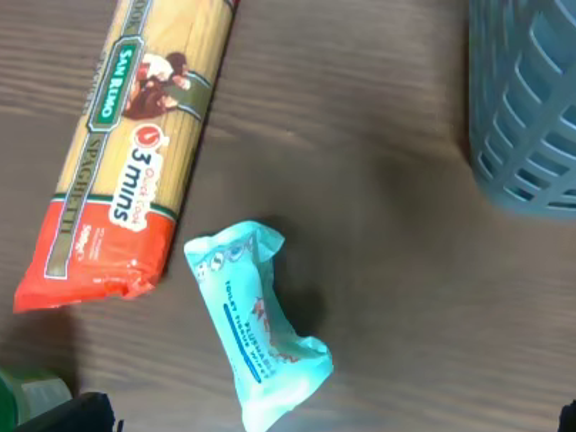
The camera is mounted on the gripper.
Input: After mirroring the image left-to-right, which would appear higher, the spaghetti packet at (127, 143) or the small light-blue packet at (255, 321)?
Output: The spaghetti packet
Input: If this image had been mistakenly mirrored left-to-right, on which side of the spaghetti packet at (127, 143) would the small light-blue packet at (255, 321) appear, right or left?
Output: Left
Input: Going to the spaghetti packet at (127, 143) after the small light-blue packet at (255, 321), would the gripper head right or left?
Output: Left
